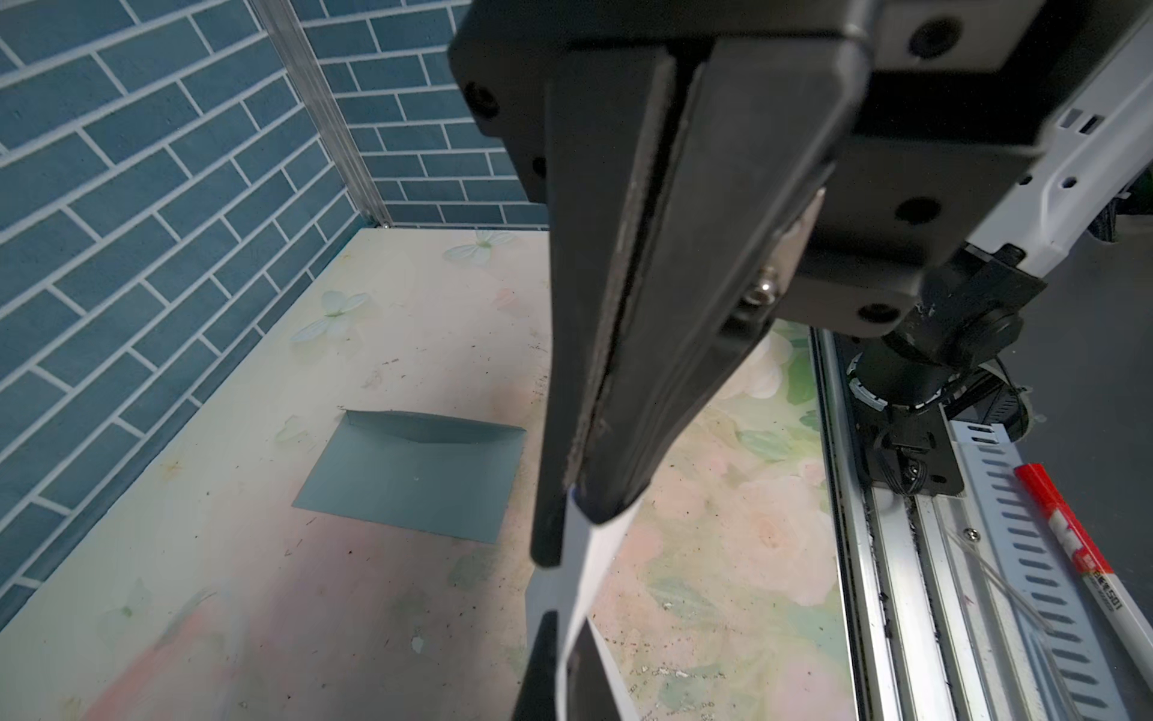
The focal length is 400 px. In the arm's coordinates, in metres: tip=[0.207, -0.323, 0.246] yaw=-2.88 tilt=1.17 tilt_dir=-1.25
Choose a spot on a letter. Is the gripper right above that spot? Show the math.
Letter: at (589, 562)
Spot straight below the gripper: (604, 714)
Error right in the image ≈ 0.010 m, after correcting for the viewing angle (in raw pixels, the point is left of the landing spot)
Error up in the image ≈ 0.002 m
Image right, in the arm's axes = (cos(yaw), sin(yaw)) = (cos(-2.88), sin(-2.88)) = (-0.966, -0.259)
Image up, in the arm's axes = (-sin(yaw), cos(yaw)) = (0.259, -0.966)
Move = error right × image right + error up × image up = 0.010 × (-0.966, -0.259) + 0.002 × (0.259, -0.966) = (-0.009, -0.005) m
Goal = tip + move = (0.207, -0.323) + (-0.009, -0.005) = (0.198, -0.328) m
Distance to move = √((-0.009)² + (-0.005)²) = 0.010 m
Lined up (within 0.02 m)? 0.010 < 0.02, so yes
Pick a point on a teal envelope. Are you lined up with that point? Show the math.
Teal envelope: at (412, 474)
Spot straight below the gripper: (604, 714)
Error right in the image ≈ -0.181 m
Error up in the image ≈ 0.186 m
Image right, in the arm's axes = (cos(yaw), sin(yaw)) = (cos(-2.88), sin(-2.88)) = (-0.966, -0.259)
Image up, in the arm's axes = (-sin(yaw), cos(yaw)) = (0.259, -0.966)
Move = error right × image right + error up × image up = -0.181 × (-0.966, -0.259) + 0.186 × (0.259, -0.966) = (0.223, -0.133) m
Goal = tip + move = (0.207, -0.323) + (0.223, -0.133) = (0.430, -0.456) m
Distance to move = √(0.223² + (-0.133)²) = 0.260 m
Lined up (within 0.02 m)? 0.260 ≥ 0.02, so no
